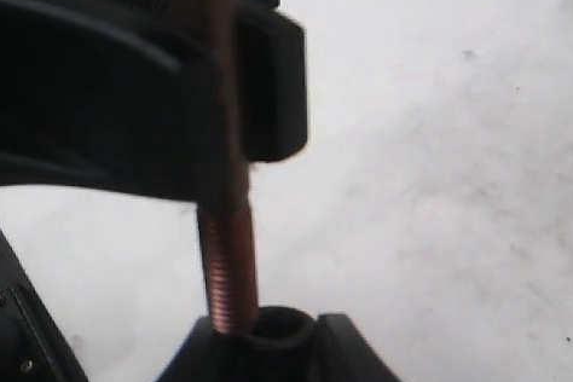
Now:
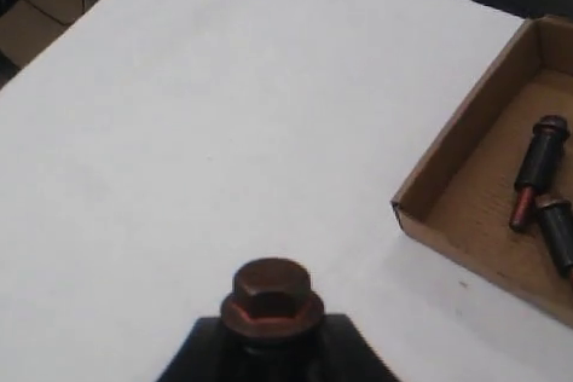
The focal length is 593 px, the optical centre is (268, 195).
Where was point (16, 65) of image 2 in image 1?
hidden
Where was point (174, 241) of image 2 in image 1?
[343, 20]
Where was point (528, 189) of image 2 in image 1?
out of view
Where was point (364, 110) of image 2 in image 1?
out of view
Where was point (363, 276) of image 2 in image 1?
[537, 18]
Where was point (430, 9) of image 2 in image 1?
out of view
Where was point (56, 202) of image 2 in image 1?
hidden
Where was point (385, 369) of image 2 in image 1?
on the gripper
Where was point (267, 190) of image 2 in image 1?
out of view
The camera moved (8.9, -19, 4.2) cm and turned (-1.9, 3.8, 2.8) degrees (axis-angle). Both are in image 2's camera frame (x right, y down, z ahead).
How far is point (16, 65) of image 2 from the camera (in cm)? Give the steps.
Match in image 1: hidden, so can't triangulate
Depth by eye ~ 180.2 cm
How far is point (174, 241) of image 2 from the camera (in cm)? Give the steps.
Match in image 1: (343, 20)
Lens distortion: small
With the camera's turn undone = (343, 20) rotated by (1.9, -3.8, -2.8) degrees = (295, -3)
Parallax in y = -3 - 241 = -244 px
Pixels from centre = -3 - 195 = -198 px
Depth = (focal length * move down - pixels from centre * move ahead) / parallax = (593 * (-19) - (-198) * 4.2) / (-244) = (-11267 - (-831.6)) / (-244) = -10435.4 / (-244) = 42.8 cm
